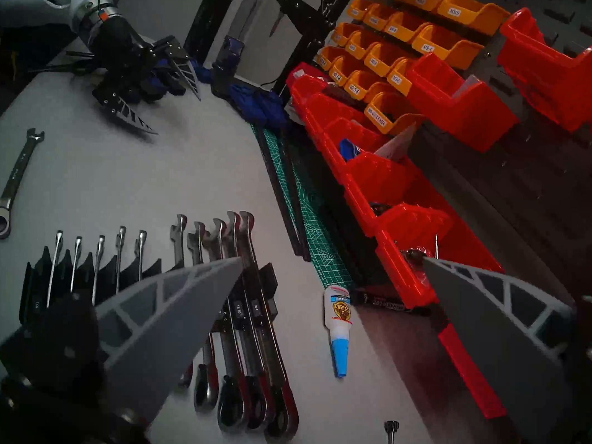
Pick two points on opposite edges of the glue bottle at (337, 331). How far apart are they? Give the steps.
Physical size ≈ 10.7 cm
Edges: (336, 285), (340, 378)
Size in the image = √((340 - 336)² + (378 - 285)²) = 93 px
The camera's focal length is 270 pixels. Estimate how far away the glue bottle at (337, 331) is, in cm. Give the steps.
Depth = focal length × physical size / size in the image = 270 × 10.7 / 93 = 31.1 cm
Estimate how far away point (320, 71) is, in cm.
69.5
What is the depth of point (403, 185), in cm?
45.0
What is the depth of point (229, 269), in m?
0.10
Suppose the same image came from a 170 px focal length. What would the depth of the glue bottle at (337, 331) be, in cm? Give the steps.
Depth = focal length × physical size / size in the image = 170 × 10.7 / 93 = 19.6 cm
